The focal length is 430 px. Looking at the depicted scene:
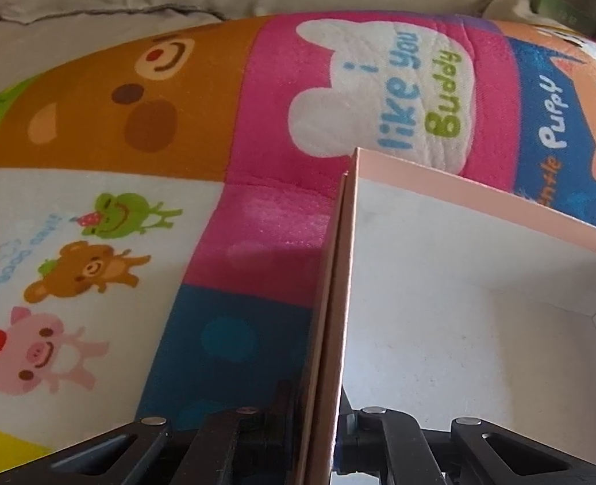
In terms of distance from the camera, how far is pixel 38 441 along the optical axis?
136 mm

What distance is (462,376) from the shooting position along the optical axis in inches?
7.21

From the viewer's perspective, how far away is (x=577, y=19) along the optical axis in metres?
0.72

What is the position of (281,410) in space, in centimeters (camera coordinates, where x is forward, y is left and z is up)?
(10.7, 0.5, -4.4)

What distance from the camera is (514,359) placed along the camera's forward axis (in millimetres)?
194

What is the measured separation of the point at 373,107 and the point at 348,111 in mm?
18

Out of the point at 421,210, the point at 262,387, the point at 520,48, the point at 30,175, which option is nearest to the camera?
the point at 262,387

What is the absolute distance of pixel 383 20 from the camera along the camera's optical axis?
0.32 m

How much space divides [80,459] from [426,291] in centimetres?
18.6

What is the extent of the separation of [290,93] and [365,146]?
2.45 inches

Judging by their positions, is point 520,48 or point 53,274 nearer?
point 53,274

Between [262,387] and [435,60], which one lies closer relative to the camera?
[262,387]

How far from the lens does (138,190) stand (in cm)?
27.3

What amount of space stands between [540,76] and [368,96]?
0.15m

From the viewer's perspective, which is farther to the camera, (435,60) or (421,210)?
(435,60)

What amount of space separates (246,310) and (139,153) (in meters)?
0.14

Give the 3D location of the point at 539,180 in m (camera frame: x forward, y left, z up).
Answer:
(0.282, -0.178, 0.050)

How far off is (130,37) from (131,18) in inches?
5.10

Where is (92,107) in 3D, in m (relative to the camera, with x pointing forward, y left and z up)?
(0.275, 0.147, 0.100)

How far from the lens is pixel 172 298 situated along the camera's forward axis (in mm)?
203

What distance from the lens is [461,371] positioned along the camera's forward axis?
0.605ft

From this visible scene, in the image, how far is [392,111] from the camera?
0.28 m

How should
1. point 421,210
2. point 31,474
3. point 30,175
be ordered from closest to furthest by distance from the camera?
point 31,474 < point 421,210 < point 30,175
